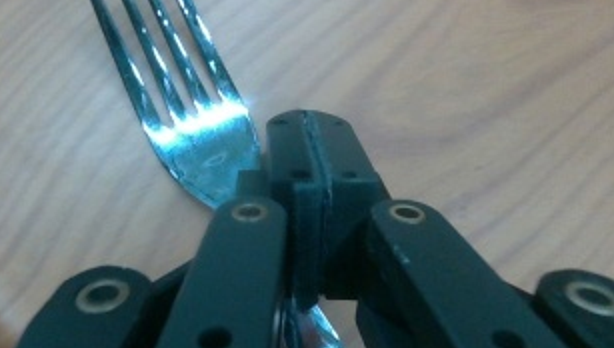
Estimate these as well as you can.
the surface at (23,9) → the fork @ (195,139) length - 4.8 centimetres.
range to the surface at (153,263) - 9.5 centimetres.
the fork @ (195,139) depth (from camera) - 10.1 centimetres.
camera proximity the surface at (23,9) vs the surface at (471,159) - The surface at (23,9).
closer: the surface at (87,215) or the surface at (385,127) - The surface at (87,215).
measured depth of the surface at (221,37) - 10.5 centimetres.
